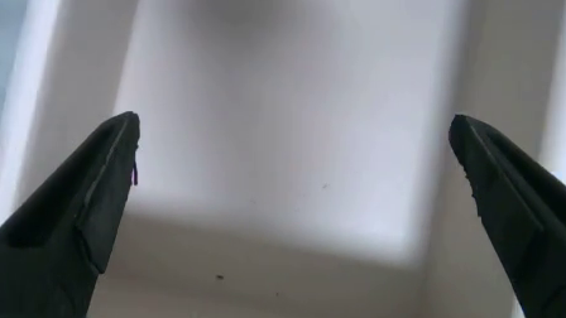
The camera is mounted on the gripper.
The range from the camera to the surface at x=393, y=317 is 42.8 cm.
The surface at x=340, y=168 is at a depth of 41.1 cm.
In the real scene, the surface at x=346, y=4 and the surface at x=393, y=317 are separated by 31.5 cm, point to point.
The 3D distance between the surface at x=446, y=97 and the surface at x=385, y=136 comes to 6.9 cm.
